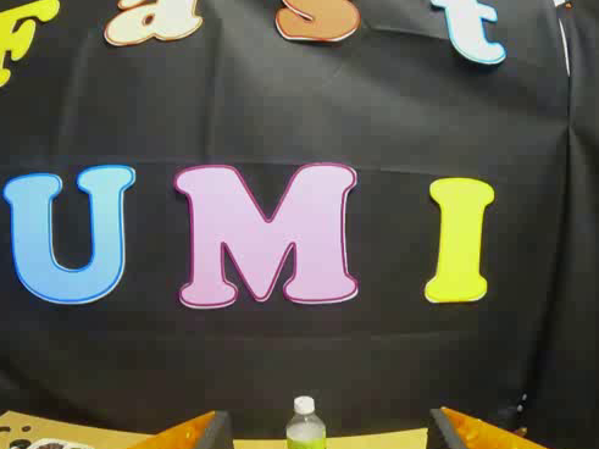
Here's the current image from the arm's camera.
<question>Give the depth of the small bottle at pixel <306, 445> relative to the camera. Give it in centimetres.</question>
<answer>49.5 cm</answer>
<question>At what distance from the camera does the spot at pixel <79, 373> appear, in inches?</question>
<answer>29.3 in</answer>
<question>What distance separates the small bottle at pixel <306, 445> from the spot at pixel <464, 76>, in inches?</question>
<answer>37.4 in</answer>
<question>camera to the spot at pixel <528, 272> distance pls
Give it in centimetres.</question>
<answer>83.7 cm</answer>
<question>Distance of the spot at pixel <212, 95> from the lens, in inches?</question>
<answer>31.3 in</answer>
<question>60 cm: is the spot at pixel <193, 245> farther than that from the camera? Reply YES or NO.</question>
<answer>YES</answer>
